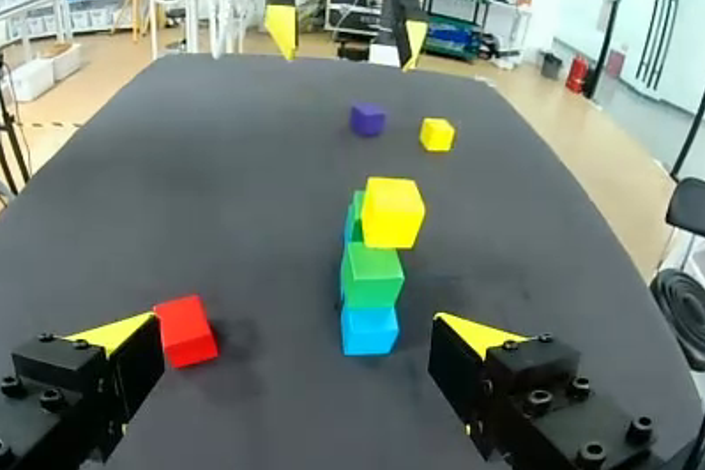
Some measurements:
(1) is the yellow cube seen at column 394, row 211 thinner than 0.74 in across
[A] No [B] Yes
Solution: A
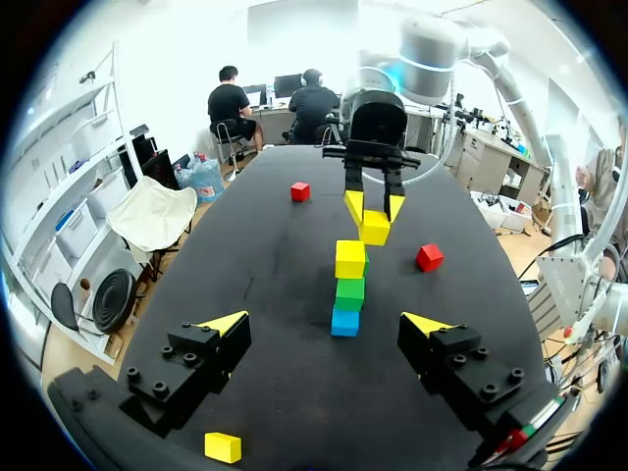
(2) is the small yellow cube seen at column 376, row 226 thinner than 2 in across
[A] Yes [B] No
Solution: A
